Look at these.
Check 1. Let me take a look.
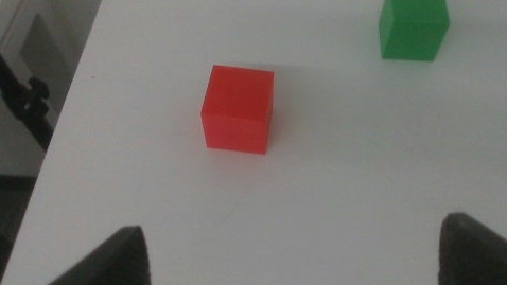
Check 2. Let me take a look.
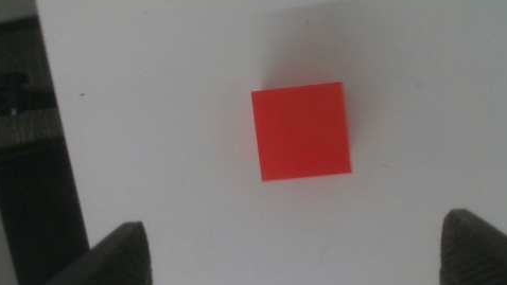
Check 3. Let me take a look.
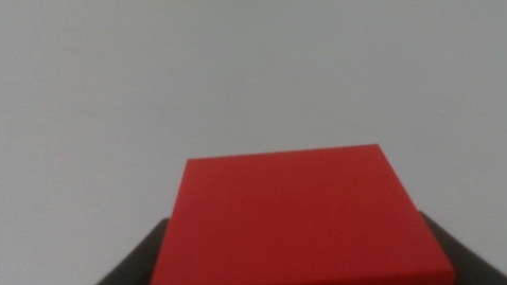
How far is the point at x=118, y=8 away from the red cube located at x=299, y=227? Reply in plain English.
Roughly 178 millimetres in a straight line.

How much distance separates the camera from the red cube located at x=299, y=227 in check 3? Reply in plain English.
It's roughly 95 millimetres from the lens.

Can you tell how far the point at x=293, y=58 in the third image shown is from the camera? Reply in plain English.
240 millimetres from the camera.

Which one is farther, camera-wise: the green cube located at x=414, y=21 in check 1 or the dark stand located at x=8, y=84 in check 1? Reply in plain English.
The dark stand is the more distant one.

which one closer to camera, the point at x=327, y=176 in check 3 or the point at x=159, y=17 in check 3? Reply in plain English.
Pretty sure it's the point at x=327, y=176 in check 3.

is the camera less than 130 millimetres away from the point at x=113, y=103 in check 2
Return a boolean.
False

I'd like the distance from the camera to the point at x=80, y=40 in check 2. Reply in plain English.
320 millimetres.

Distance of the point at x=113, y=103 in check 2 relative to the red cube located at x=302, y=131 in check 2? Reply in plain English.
136 millimetres

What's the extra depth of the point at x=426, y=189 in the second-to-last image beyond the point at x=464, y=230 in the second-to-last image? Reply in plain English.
Approximately 194 millimetres.

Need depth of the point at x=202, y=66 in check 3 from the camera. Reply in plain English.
The depth is 239 millimetres.

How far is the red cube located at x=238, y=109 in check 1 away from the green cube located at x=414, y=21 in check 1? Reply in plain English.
That's roughly 183 millimetres.

